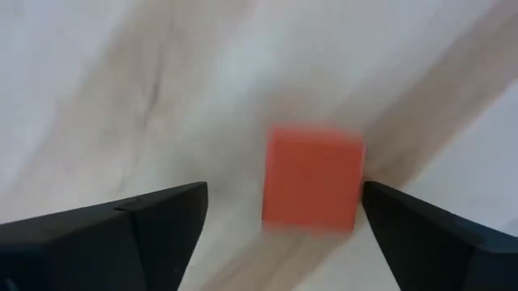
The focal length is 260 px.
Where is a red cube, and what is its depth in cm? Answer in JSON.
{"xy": [312, 187], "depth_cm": 9.6}
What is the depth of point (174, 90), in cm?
11.2
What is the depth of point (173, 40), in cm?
10.8
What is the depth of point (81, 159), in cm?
12.1
